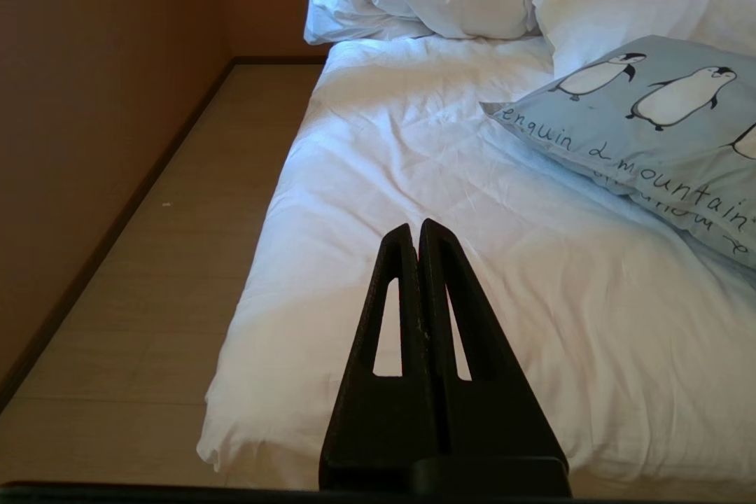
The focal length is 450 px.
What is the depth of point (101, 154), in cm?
141.3
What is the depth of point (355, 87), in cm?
89.9
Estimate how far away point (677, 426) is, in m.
0.41
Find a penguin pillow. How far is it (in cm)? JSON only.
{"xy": [684, 133], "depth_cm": 51.8}
